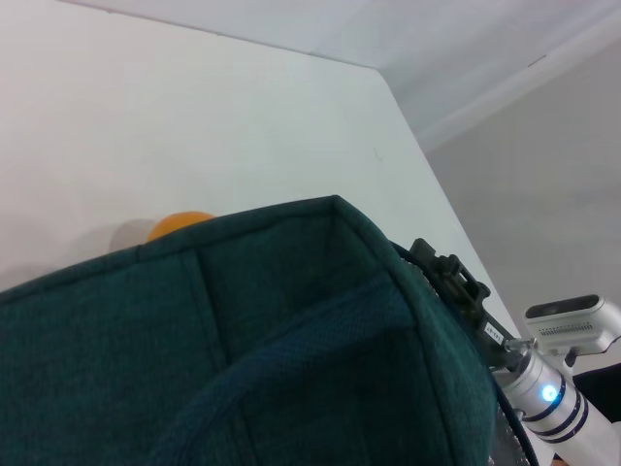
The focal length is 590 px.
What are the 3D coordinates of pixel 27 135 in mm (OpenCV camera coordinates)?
(-171, -62, 368)

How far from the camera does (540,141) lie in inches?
56.19

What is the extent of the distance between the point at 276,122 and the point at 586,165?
1.058 metres

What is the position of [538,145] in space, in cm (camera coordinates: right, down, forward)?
(56.1, -21.9, 143.3)

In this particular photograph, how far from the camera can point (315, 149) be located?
642 millimetres

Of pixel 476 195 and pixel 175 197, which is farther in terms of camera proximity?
pixel 476 195

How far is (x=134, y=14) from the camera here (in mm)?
496

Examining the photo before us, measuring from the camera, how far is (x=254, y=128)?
56.8 cm

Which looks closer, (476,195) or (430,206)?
(430,206)

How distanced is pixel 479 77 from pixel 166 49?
0.746 metres

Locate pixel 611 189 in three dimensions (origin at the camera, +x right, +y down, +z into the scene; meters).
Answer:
(0.718, -0.108, 1.395)

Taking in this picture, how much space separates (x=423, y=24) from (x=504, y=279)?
967 mm

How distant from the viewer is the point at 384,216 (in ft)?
2.302

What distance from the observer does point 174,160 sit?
46.0 centimetres

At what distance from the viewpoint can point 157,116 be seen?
46.9cm

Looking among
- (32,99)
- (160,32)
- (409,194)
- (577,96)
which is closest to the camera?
(32,99)

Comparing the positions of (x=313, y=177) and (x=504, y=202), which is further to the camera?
(x=504, y=202)

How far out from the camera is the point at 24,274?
0.327m

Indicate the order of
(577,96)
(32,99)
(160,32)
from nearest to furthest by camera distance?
1. (32,99)
2. (160,32)
3. (577,96)

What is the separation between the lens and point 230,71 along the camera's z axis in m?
0.577

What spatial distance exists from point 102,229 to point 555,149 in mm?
1283

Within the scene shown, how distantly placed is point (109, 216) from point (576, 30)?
987mm

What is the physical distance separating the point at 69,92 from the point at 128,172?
6.6 cm
